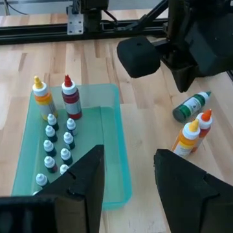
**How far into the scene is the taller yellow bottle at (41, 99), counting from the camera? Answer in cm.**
42.0 cm

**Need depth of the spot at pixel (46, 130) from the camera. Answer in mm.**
417 mm

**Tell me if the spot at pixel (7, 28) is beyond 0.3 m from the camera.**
yes

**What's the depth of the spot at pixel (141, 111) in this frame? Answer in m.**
0.503 m

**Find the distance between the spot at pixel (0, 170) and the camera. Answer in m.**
0.405 m

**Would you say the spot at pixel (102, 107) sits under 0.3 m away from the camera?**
no

